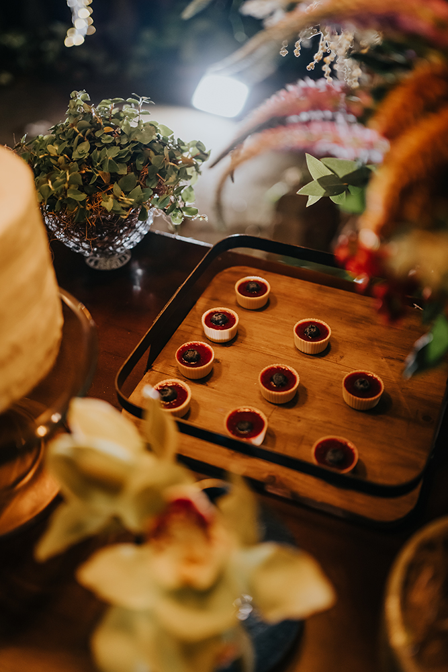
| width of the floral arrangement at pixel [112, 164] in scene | 21 cm |
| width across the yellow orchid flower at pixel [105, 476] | 8 cm |
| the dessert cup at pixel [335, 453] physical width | 4 cm |
